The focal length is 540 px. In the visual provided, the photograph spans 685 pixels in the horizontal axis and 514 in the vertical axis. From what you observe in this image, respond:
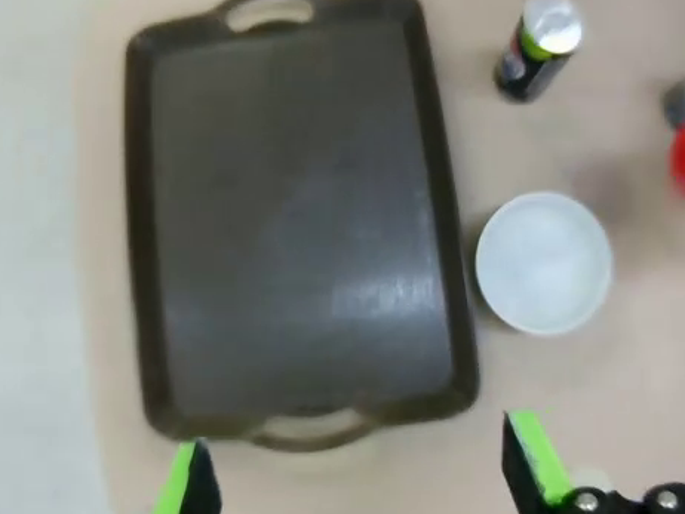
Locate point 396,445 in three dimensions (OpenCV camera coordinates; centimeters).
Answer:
(4.8, 16.5, 45.1)

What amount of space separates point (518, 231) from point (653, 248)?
0.163m

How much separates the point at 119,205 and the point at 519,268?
36.5cm

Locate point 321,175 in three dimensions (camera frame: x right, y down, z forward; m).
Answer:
(-0.019, -0.071, 0.466)

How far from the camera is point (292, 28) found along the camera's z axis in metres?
0.481

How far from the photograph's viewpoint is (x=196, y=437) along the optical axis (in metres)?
0.434

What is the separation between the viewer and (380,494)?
1.459ft

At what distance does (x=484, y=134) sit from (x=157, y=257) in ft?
1.051

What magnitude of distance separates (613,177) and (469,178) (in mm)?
161

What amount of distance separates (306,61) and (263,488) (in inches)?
15.27

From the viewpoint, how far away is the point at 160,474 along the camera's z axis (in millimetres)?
430

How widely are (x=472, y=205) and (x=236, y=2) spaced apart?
0.301 m

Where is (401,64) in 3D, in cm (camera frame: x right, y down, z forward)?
(5.7, -18.2, 48.5)

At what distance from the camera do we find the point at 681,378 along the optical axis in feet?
1.568

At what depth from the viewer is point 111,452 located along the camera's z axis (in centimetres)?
42.9

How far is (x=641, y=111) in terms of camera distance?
51.3 centimetres

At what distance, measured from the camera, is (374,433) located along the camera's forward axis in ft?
1.477

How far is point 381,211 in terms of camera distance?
0.467 meters
